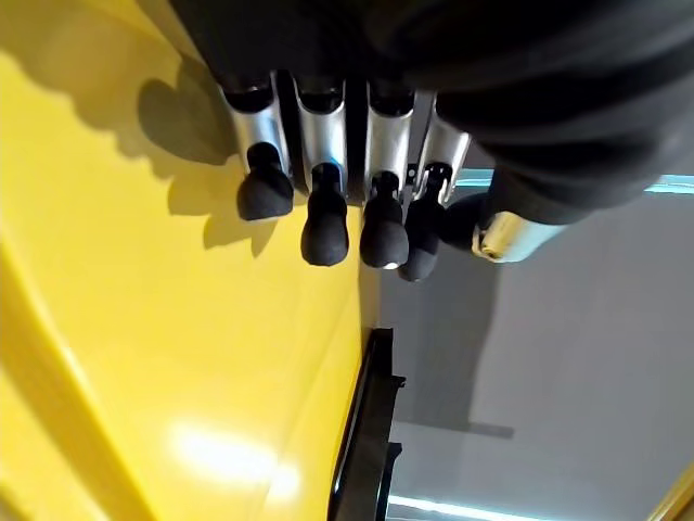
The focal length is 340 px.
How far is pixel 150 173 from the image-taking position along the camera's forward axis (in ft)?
0.313

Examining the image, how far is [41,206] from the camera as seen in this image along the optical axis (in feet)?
0.232

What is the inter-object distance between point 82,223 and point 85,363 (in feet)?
0.114

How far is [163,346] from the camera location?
0.108m

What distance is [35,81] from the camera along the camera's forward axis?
66 millimetres

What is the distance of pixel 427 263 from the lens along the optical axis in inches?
4.83

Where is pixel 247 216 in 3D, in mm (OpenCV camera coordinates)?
(-32, -19, 102)

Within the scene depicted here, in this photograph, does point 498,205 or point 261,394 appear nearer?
point 498,205

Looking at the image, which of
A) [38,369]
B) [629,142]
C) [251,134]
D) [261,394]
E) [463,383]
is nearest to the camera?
[629,142]

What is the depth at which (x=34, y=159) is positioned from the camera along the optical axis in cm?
6.8

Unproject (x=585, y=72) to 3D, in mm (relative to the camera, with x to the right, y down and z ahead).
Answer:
(33, -29, 48)

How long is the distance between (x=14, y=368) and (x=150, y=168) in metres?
0.057

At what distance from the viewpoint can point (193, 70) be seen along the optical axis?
0.345ft

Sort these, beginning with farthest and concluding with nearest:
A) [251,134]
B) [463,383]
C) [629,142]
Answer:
[463,383], [251,134], [629,142]

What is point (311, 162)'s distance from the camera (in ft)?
0.364

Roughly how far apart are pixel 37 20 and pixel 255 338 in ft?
0.415

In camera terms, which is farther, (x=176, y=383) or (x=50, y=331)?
(x=176, y=383)

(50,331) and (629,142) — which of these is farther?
(50,331)

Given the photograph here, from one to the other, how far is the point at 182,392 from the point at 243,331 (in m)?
0.038

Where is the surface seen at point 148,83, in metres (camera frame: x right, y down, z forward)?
(-0.055, -0.053, 0.091)

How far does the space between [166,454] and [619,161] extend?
0.480 ft

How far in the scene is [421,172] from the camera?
0.407ft

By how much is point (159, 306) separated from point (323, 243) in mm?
54
